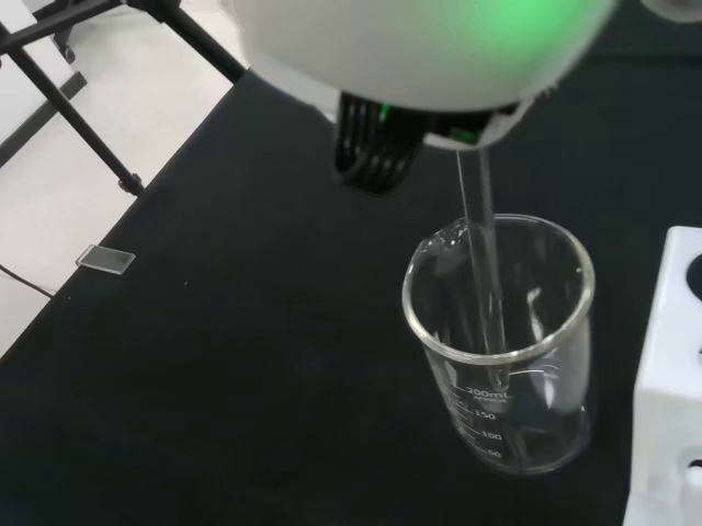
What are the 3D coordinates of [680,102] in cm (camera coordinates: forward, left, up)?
(41.3, -19.9, 9.9)

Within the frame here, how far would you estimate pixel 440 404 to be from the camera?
323 millimetres

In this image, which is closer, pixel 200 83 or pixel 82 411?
pixel 82 411

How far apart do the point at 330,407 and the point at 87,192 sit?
171.5 centimetres

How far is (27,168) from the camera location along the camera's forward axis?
204.8 centimetres

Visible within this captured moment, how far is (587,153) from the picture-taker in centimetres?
40.6

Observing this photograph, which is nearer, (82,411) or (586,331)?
(586,331)

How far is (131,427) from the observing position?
0.367 meters

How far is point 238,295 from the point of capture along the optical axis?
411 millimetres

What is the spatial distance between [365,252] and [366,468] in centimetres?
13.8

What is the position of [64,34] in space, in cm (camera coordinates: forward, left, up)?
(244.6, 104.8, 83.3)

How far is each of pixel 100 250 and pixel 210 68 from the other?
5.700 ft

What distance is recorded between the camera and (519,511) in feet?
0.919

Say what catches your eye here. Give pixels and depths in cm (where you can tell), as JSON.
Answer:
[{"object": "beaker", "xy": [505, 362]}, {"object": "rod", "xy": [484, 258], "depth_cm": 26.9}]

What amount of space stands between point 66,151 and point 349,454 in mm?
1984

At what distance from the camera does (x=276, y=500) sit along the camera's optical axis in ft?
1.031

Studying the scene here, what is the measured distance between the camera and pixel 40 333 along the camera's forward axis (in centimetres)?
44.0

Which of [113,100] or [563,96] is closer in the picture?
[563,96]
